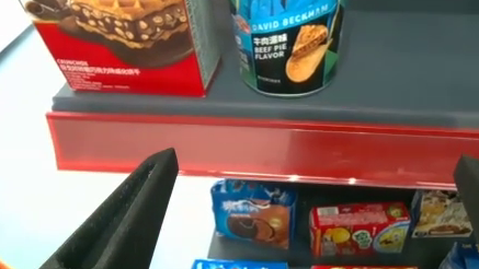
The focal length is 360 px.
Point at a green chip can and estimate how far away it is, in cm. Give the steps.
Location: (287, 38)
Edges: (236, 40), (338, 40)
Size in pixels = 338 − 236 = 102 px
Physical size ≈ 6.0 cm
Distance = focal length × physical size / size in pixels = 360 × 6.0 / 102 = 21.2 cm
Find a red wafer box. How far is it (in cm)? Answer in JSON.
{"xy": [116, 38], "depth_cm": 20.1}
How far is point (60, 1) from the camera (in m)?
0.189
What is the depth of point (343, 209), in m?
0.537
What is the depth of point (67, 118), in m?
0.225
